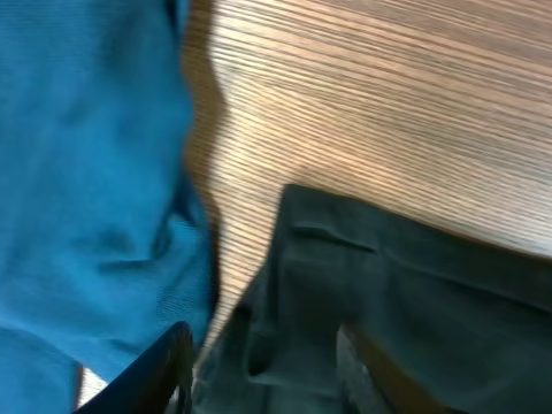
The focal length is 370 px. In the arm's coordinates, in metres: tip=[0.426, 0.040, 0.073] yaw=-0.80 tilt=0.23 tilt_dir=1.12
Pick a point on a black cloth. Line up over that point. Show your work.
Black cloth: pixel (500, 327)
Going straight down, the gripper lands at: (278, 248)
Gap right in the image ≈ 0.099 m
Gap up in the image ≈ -0.035 m
Image right, in the arm's axes = (cos(yaw), sin(yaw)) = (cos(-0.80), sin(-0.80)) = (0.697, -0.717)
Image up, in the arm's axes = (-sin(yaw), cos(yaw)) = (0.717, 0.697)
Move = gap right × image right + gap up × image up = 0.099 × (0.697, -0.717) + (-0.035) × (0.717, 0.697) = (0.044, -0.095) m
Goal = tip + move = (0.426, 0.040) + (0.044, -0.095) = (0.470, -0.055) m
Distance to move = √(0.044² + (-0.095)²) = 0.105 m
Lined up before moving (within 0.02 m)? 0.105 ≥ 0.02, so no
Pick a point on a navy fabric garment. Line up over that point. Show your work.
Navy fabric garment: pixel (53, 237)
Going straight down, the gripper lands at: (278, 248)
Gap right in the image ≈ -0.093 m
Gap up in the image ≈ 0.006 m
Image right, in the arm's axes = (cos(yaw), sin(yaw)) = (cos(-0.80), sin(-0.80)) = (0.697, -0.717)
Image up, in the arm's axes = (-sin(yaw), cos(yaw)) = (0.717, 0.697)
Move = gap right × image right + gap up × image up = -0.093 × (0.697, -0.717) + 0.006 × (0.717, 0.697) = (-0.061, 0.071) m
Goal = tip + move = (0.426, 0.040) + (-0.061, 0.071) = (0.365, 0.111) m
Distance to move = √((-0.061)² + 0.071²) = 0.094 m
Lined up before moving (within 0.02 m)? 0.094 ≥ 0.02, so no
